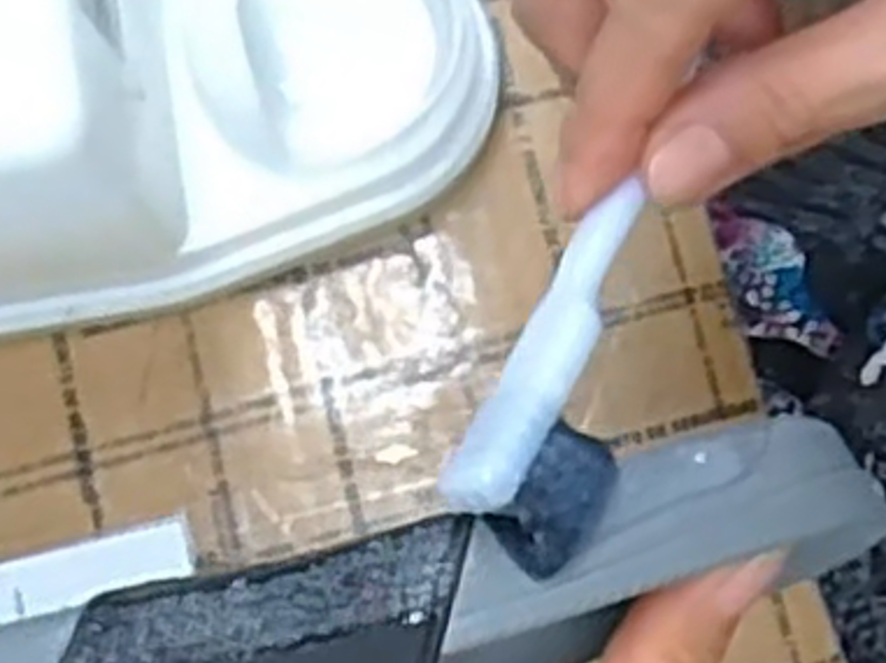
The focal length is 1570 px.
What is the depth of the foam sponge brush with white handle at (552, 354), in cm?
24.5
